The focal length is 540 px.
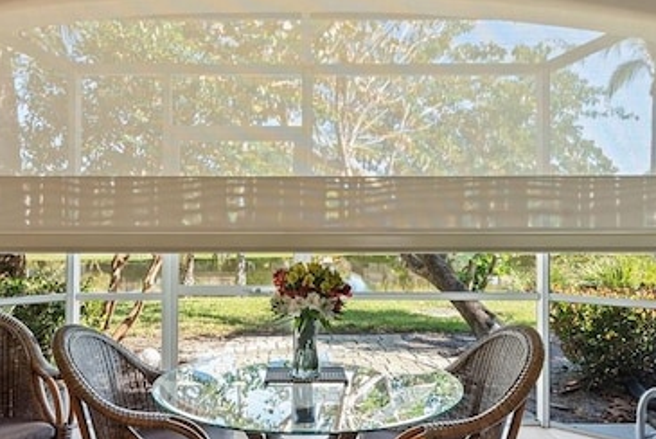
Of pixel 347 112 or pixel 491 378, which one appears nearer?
pixel 491 378

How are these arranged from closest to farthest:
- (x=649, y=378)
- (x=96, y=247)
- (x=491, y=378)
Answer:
(x=491, y=378) → (x=96, y=247) → (x=649, y=378)

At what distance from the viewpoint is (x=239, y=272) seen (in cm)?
331

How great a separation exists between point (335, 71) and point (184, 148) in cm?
92

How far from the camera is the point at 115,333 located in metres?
3.40

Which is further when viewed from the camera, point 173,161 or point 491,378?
point 173,161

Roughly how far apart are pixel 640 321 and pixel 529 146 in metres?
1.38

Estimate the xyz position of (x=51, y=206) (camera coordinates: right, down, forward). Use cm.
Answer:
(-149, -7, 286)

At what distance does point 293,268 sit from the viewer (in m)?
2.21

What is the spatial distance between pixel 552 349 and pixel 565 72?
1750 millimetres

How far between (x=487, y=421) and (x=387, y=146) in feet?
5.30

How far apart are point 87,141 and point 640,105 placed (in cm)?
301

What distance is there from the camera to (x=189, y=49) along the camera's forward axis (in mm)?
2949

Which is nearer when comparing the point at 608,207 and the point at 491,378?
the point at 491,378

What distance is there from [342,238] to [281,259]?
0.53 m

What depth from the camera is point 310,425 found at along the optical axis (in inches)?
66.9

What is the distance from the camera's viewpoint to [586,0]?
3013mm

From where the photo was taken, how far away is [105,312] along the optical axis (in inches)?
134

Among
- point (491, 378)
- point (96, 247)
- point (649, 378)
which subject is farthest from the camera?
point (649, 378)

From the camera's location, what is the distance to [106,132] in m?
2.90

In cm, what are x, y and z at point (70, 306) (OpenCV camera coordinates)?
(-163, 56, 336)

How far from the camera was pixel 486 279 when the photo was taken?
3.47 meters

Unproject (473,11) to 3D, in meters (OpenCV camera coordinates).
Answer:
(0.79, -1.13, 3.01)
